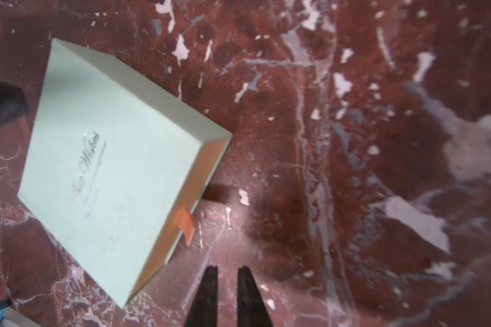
Compared with the jaws, the box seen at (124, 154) is off to the left.
The approach-axis offset between the TCP and the marble is 3.5cm.
Projected onto the approach axis, the distance from the fingertips to the box comes to 2.4cm.
The TCP must translate sideways to align with the marble, by 5.8cm to the right.
To bring the jaws onto the box vertically in the wrist view, the gripper should travel 4.2cm up.
